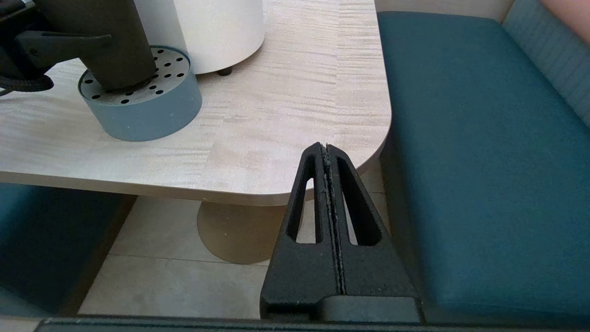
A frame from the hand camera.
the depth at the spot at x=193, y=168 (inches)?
~12.2 inches
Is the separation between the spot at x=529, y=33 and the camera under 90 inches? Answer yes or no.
yes
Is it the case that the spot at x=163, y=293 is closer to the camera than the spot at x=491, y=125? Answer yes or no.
no
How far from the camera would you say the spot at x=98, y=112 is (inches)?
~12.3 inches
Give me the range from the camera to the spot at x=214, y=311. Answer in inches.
~35.9 inches
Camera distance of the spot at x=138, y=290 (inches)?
~37.5 inches
